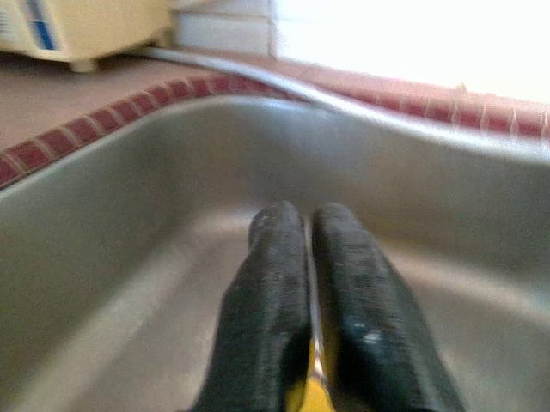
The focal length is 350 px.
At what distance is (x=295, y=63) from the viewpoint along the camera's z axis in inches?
13.57

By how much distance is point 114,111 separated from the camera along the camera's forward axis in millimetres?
255

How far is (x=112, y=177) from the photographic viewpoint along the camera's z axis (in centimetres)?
25.7

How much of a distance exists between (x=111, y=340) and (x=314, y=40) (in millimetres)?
319

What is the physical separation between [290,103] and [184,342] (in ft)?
0.681

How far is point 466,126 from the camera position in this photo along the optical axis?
0.248 m

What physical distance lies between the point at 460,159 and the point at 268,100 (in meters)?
0.156

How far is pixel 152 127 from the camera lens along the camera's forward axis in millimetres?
283

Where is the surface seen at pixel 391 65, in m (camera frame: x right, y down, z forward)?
(0.112, -0.126, 0.319)

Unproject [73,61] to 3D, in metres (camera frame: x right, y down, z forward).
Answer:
(-0.168, -0.117, 0.288)

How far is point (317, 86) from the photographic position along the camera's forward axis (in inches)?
11.41

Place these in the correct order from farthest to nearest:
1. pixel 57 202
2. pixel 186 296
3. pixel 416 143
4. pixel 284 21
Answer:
pixel 284 21 > pixel 186 296 > pixel 416 143 > pixel 57 202

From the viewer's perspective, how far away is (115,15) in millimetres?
303

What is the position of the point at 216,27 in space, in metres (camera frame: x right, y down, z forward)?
(-0.061, -0.187, 0.369)

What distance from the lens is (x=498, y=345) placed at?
26.5 cm

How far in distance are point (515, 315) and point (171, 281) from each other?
0.293m

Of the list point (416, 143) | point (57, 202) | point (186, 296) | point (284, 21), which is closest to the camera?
point (57, 202)

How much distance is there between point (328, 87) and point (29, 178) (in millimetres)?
229

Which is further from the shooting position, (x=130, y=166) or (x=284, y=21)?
(x=284, y=21)

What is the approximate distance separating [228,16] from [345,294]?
0.368m

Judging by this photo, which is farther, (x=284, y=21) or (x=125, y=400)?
(x=284, y=21)

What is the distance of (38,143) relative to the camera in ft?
0.691

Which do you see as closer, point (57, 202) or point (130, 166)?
point (57, 202)
